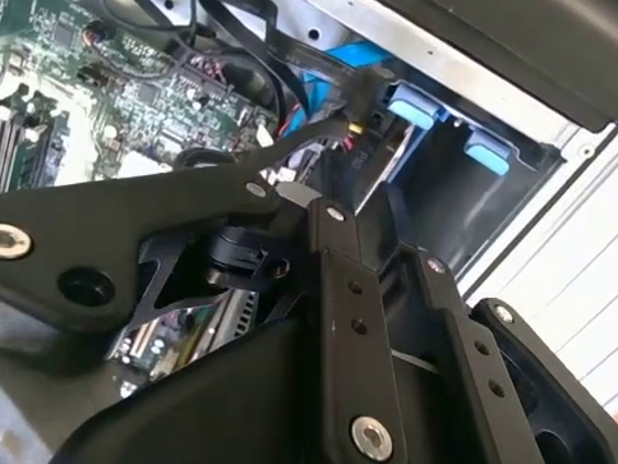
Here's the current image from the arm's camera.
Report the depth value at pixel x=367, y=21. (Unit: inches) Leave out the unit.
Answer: 5.8
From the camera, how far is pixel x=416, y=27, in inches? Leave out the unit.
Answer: 5.8
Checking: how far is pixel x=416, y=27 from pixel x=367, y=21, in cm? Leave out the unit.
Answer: 1.5
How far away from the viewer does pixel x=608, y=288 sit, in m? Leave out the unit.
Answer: 0.372
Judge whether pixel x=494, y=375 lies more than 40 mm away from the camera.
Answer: Yes
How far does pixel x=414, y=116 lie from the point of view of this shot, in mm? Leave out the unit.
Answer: 171
